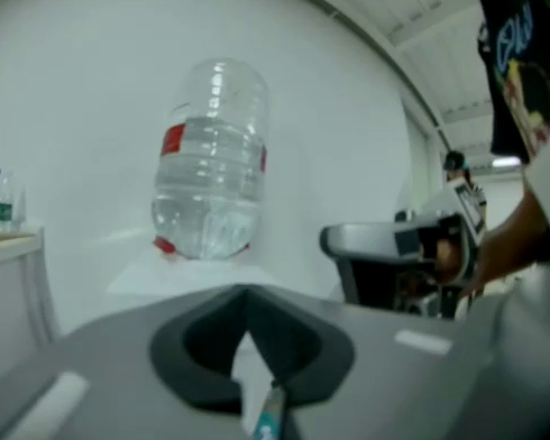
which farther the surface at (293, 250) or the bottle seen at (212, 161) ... surface at (293, 250)
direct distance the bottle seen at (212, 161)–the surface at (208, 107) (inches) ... 4.1
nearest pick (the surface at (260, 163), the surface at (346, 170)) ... surface at (260, 163)
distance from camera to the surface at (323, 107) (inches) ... 30.4
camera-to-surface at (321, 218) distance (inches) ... 30.6
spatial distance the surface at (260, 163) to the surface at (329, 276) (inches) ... 27.5
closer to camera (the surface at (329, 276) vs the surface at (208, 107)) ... surface at (208, 107)
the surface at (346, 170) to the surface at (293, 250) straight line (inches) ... 20.1
